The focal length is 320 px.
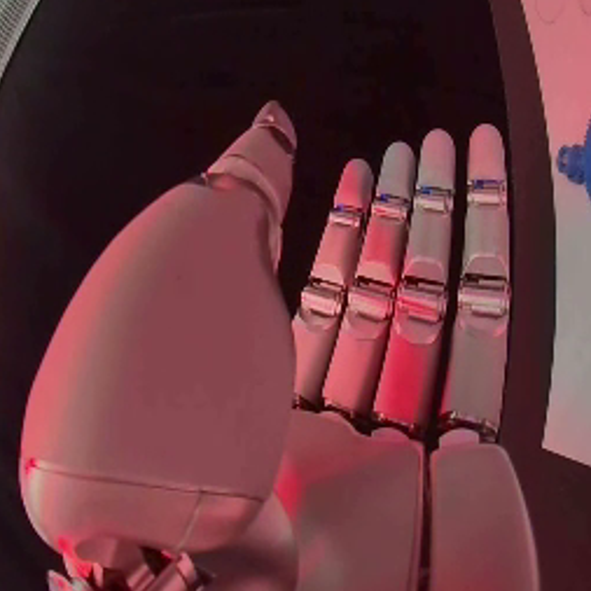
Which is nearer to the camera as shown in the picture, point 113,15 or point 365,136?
point 365,136

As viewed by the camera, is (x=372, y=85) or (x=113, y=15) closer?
(x=372, y=85)

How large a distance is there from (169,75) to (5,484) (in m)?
1.041

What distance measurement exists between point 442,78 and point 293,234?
40.8cm

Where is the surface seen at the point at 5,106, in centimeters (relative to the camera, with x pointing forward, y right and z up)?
(75.3, -105.9, 51.1)

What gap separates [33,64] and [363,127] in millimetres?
1152

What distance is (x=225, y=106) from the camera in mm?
620

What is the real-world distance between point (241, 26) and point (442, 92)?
0.477 meters

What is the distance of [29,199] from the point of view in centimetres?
68.9

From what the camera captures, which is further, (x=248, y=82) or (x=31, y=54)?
(x=31, y=54)

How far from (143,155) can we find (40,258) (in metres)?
0.378

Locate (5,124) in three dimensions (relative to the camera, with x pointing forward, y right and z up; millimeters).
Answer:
(740, -1016, 438)

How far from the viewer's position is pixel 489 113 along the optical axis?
1.759 feet

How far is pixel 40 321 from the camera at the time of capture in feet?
2.144

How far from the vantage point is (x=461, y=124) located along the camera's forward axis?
0.544m

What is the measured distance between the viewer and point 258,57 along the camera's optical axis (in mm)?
618

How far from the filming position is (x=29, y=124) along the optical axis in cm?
71.9

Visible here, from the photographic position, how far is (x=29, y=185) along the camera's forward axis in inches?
27.29

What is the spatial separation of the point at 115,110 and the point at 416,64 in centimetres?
73.4

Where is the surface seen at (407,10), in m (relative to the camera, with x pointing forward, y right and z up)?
(0.571, 0.271, 0.496)

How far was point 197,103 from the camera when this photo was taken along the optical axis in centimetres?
63.1
